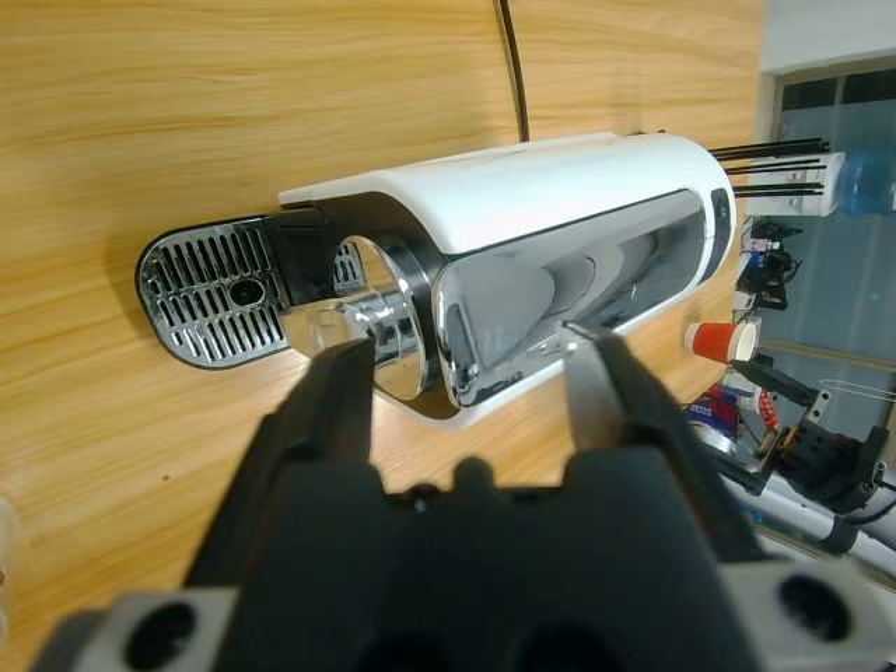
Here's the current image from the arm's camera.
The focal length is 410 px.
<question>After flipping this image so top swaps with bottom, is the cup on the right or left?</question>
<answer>right</answer>
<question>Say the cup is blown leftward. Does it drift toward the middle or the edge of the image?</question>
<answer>the middle</answer>
